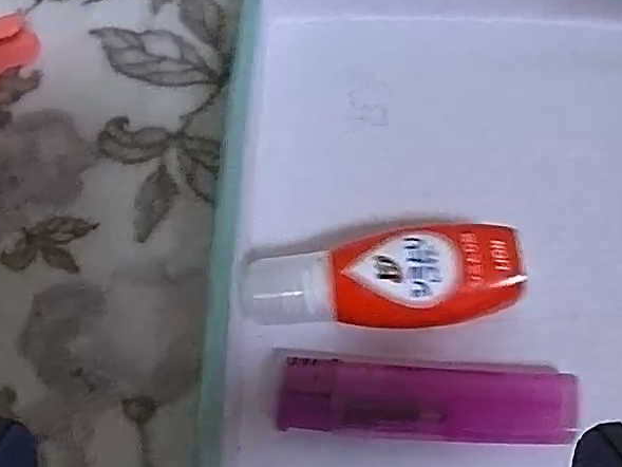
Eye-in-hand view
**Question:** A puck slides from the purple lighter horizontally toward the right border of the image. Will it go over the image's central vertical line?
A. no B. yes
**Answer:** A. no

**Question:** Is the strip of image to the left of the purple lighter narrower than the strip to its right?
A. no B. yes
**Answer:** A. no

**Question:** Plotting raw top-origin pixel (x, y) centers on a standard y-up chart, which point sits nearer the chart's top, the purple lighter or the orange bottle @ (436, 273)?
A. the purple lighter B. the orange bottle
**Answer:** A. the purple lighter

